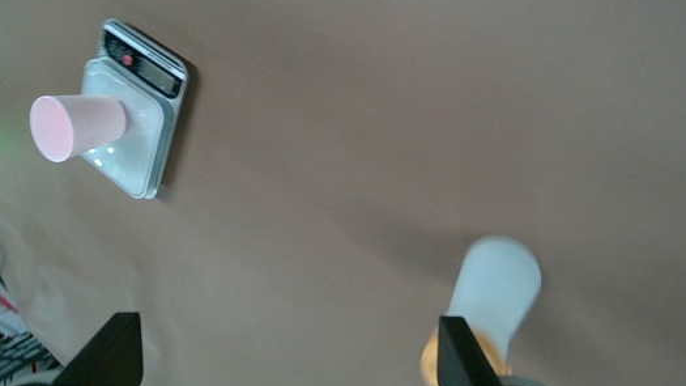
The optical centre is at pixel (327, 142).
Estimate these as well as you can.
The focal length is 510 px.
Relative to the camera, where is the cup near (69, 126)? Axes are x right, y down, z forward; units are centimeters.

[-28.1, -1.7, 54.9]

